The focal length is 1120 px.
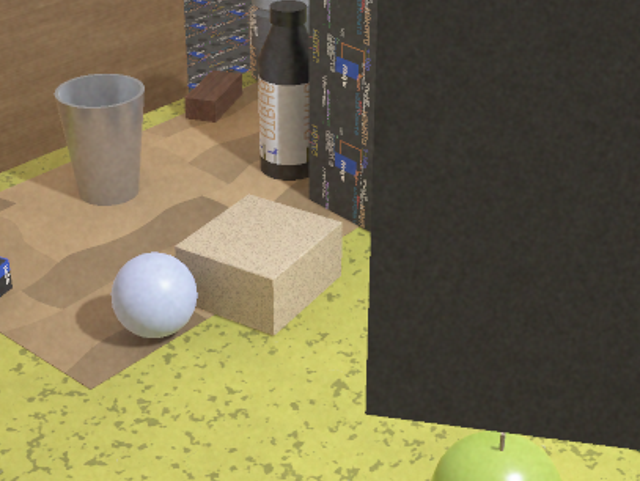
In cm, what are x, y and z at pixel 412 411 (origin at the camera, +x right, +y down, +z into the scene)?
(3.8, 7.0, 46.5)

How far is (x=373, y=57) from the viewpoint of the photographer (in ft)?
2.650

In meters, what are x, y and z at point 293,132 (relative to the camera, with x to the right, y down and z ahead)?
(-0.022, -0.090, 0.933)

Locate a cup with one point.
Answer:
[102,135]

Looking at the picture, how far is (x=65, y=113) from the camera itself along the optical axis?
0.874 meters

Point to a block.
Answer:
(213,96)

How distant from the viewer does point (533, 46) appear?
1.237 feet

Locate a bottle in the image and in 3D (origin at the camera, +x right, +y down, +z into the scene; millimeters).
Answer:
(285,93), at (-28, -120, 915)

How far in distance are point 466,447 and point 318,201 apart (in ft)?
1.226

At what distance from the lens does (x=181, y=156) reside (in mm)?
995

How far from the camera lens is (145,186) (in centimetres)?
94.6

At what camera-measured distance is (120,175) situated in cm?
90.3

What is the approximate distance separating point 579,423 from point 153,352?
36.3cm

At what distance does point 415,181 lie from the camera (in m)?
0.411

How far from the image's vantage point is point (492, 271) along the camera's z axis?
1.391 ft
